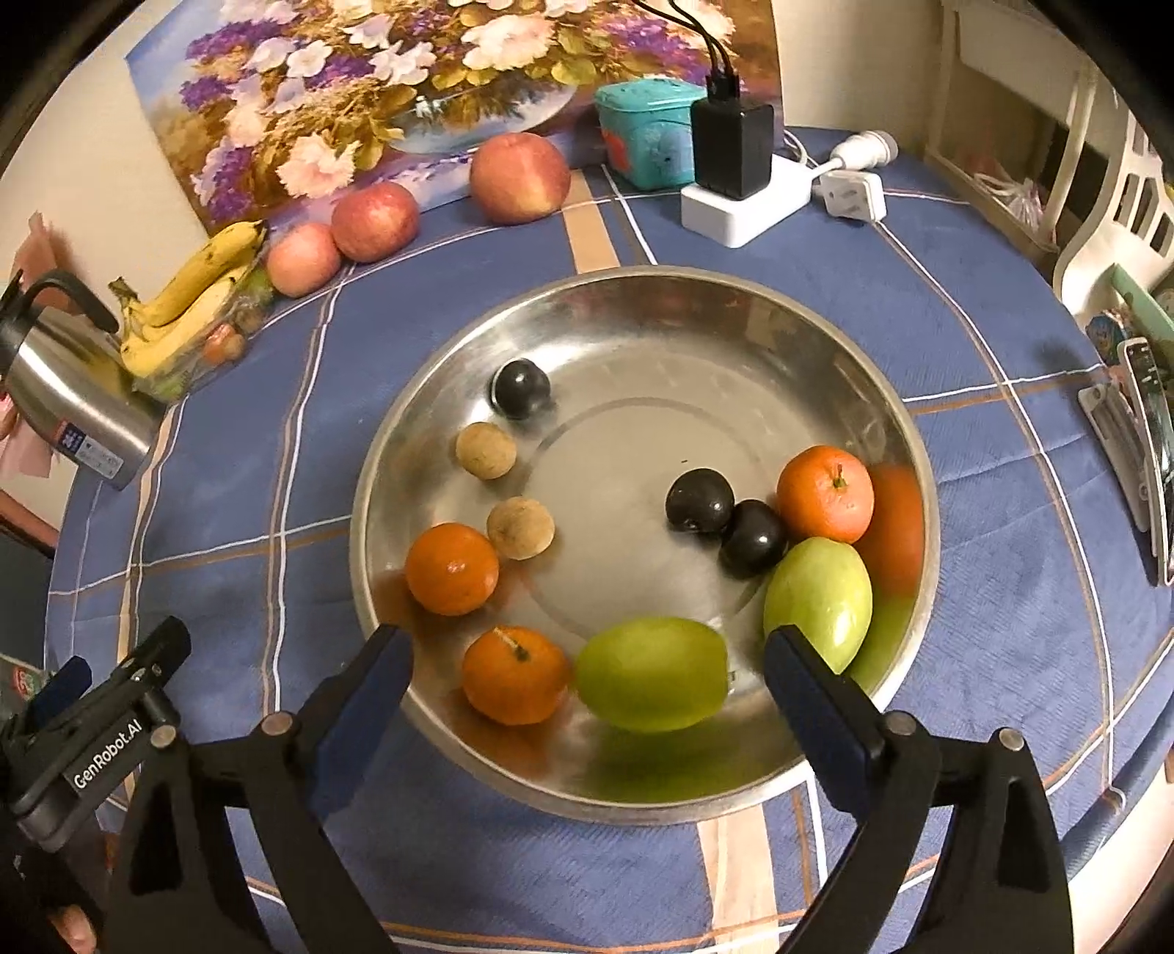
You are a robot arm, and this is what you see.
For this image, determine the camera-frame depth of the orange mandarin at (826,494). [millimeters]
The distance from the camera to the orange mandarin at (826,494) is 141 mm.

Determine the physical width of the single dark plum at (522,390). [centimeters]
The single dark plum at (522,390) is approximately 3 cm in width.

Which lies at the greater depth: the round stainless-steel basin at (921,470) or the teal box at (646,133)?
Of the pair the round stainless-steel basin at (921,470) and the teal box at (646,133), the one farther out is the teal box.

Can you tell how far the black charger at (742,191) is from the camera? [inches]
The camera sees the black charger at (742,191) at a depth of 8 in.

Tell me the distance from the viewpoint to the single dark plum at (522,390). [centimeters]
Along the camera's viewing axis, the single dark plum at (522,390) is 20 cm out.

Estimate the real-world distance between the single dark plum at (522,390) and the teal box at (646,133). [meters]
The single dark plum at (522,390) and the teal box at (646,133) sit about 0.23 m from each other.

